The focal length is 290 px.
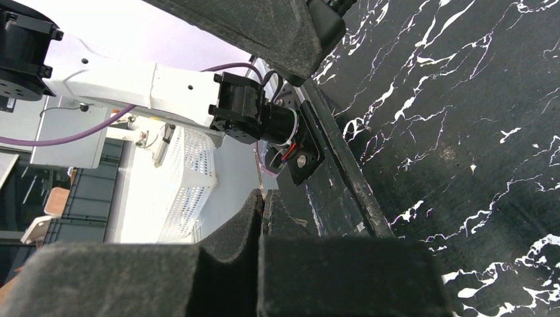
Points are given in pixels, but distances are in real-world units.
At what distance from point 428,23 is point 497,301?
26.5cm

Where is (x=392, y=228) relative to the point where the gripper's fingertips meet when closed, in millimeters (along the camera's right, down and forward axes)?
(121, 50, 140)

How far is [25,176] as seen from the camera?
2.503 m

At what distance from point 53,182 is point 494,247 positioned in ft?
10.667

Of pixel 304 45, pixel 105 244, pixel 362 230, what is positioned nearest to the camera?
pixel 105 244

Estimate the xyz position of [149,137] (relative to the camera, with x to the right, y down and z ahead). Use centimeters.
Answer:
(-62.5, -11.3, 136.1)

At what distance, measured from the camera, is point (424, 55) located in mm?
298

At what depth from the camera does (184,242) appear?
89.1 cm

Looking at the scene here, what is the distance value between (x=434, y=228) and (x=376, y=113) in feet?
0.481

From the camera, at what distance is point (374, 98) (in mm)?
346

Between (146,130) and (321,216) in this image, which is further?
(146,130)

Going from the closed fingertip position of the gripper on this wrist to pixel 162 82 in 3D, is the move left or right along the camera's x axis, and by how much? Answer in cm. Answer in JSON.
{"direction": "left", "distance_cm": 14.3}

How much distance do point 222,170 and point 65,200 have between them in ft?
6.490

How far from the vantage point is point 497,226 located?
21.3 centimetres

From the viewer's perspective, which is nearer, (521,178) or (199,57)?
(521,178)

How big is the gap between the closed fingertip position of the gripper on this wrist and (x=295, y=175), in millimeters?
305

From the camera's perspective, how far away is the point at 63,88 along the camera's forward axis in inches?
13.19

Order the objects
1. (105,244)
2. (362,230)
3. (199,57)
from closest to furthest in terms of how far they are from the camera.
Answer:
(105,244), (362,230), (199,57)

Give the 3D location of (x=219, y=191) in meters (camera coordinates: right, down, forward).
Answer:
(-0.158, 0.079, 0.744)

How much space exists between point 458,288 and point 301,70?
22.7 cm

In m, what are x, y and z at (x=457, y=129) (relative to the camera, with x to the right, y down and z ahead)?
(0.158, -0.028, 0.253)

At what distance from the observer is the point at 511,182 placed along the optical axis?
21.2 centimetres

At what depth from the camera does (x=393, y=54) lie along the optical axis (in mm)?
334

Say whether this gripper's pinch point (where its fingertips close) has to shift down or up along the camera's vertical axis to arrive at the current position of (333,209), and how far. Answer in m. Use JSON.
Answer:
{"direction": "down", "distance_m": 0.045}

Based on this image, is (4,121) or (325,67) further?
(4,121)

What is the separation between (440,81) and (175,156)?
0.720m

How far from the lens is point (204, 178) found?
0.743 metres
